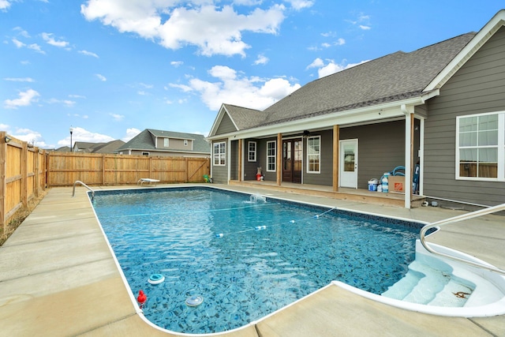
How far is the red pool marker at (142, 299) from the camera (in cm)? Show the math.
Opposite edges: (144, 292), (139, 306)
Physical size parallel to the image plane: about 15.5 cm
Size in the image = sqrt((144 - 139)^2 + (306 - 292)^2) = 15 px
Focal length: about 250 px
Depth = focal length * physical size / size in the image = 250 * 15.5 / 15 = 258.3 cm
